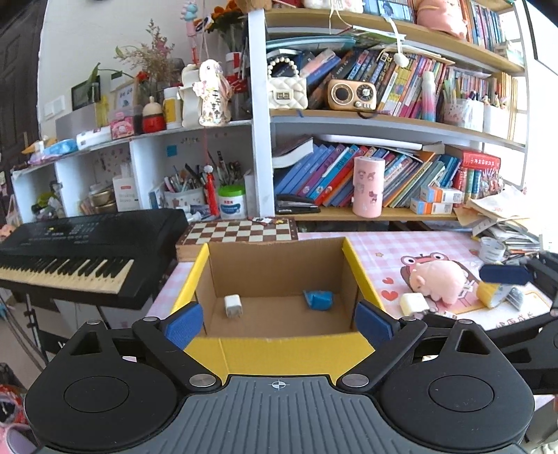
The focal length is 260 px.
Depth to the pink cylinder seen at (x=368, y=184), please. approx. 66.4 cm
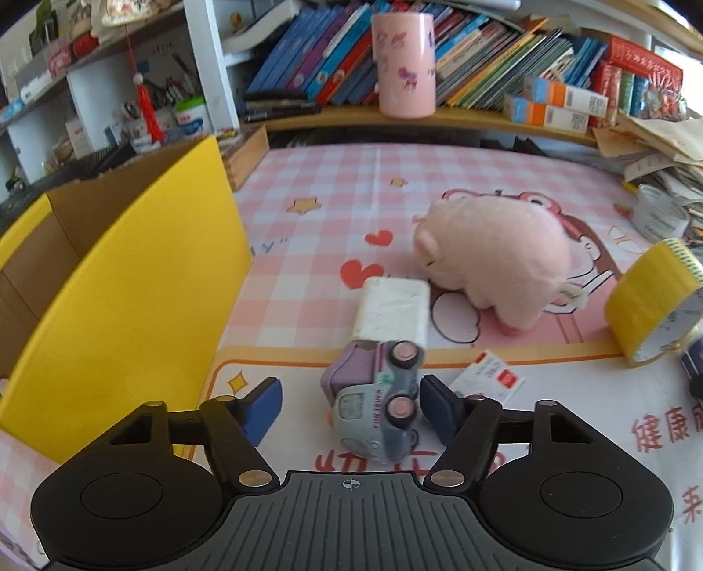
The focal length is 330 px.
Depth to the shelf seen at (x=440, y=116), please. approx. 42.3 cm
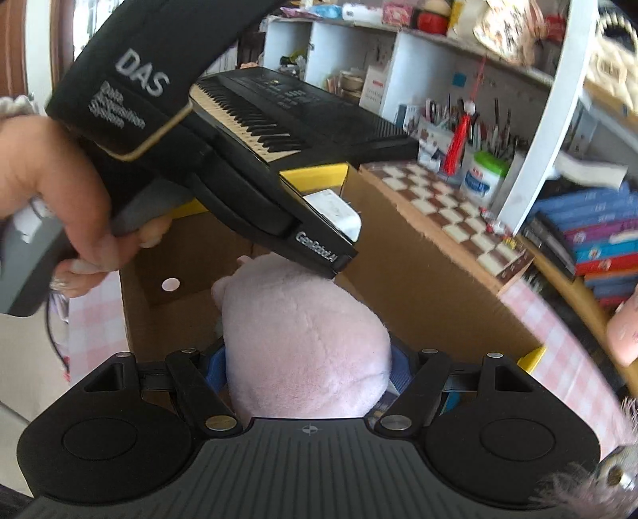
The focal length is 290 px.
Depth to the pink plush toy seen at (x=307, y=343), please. approx. 10.0 cm
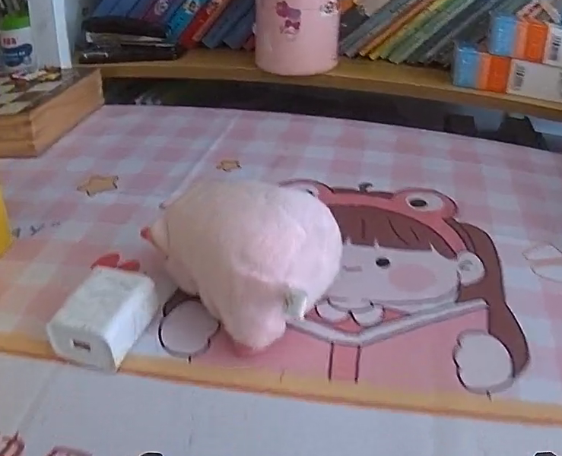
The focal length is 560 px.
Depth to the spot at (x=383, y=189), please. approx. 44.2 cm
